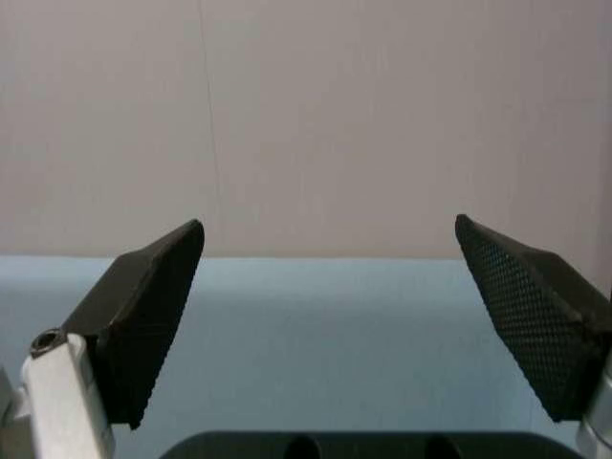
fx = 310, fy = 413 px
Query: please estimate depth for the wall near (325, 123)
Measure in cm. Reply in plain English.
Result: 58.9 centimeters.
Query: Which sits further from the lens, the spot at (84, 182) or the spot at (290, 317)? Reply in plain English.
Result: The spot at (84, 182) sits farther back.
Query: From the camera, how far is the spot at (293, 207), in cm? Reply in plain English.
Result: 63.9 centimeters.
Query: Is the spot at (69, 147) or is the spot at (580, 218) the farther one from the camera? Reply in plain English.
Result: The spot at (69, 147), it's more distant.
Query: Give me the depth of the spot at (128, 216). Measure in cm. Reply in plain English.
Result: About 76.1 centimeters.
